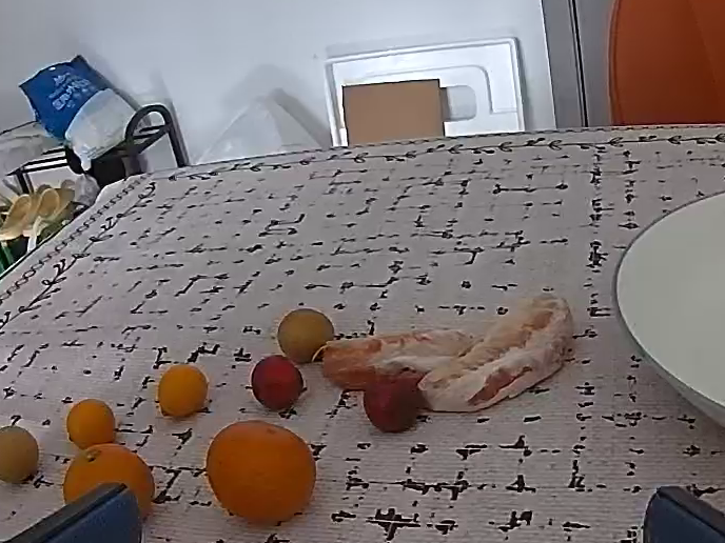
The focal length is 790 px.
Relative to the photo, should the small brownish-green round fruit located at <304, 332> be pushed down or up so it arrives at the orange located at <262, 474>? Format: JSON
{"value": "down"}

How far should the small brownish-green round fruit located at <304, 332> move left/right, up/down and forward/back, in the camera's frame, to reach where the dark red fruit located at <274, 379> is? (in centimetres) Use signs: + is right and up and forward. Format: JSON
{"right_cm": -1.0, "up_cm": -2.0, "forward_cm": -3.0}

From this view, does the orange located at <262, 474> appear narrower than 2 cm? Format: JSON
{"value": false}

